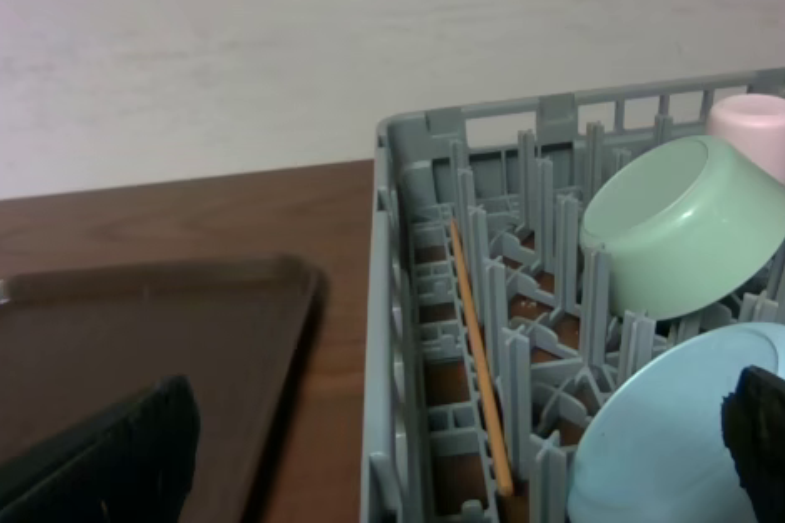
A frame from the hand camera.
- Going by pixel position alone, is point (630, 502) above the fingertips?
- No.
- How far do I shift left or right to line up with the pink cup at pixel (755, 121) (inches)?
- 7.7 inches right.
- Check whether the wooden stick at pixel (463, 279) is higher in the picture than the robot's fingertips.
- Yes.
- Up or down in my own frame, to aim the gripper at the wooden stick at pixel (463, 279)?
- Down.
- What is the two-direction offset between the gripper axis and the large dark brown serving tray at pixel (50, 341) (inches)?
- 12.0 inches left and 7.1 inches down.
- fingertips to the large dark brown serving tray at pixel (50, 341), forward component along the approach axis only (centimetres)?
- Roughly 25.7 centimetres.
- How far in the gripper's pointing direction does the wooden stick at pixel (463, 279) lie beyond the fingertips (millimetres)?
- Roughly 257 millimetres.
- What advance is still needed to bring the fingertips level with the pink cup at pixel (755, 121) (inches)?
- Roughly 10.9 inches.
